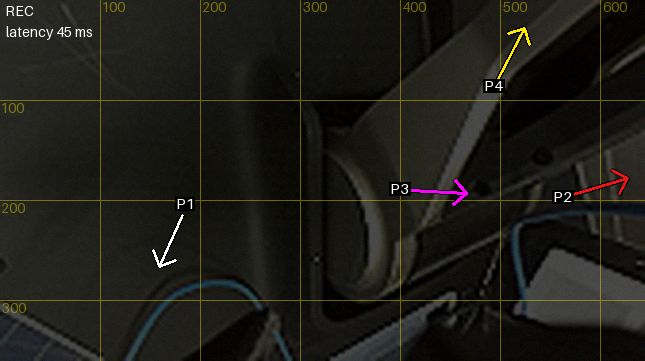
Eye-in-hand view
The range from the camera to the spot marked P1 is 21.9 centimetres.
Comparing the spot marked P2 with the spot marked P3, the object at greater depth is the spot marked P2.
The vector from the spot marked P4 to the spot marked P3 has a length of 8.8 centimetres.
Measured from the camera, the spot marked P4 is 15.4 centimetres away.
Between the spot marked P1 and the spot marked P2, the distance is 164.1 centimetres.
